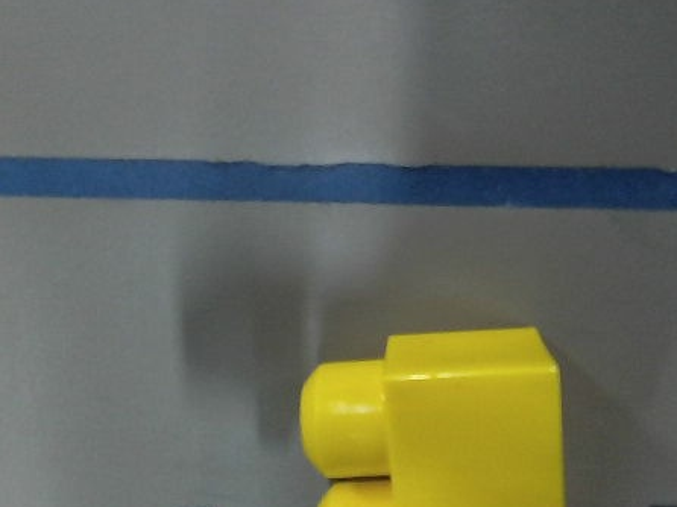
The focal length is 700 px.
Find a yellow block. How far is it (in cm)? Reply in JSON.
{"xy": [453, 416], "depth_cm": 15.0}
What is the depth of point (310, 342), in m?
0.176
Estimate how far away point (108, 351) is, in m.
0.179
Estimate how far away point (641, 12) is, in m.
0.159
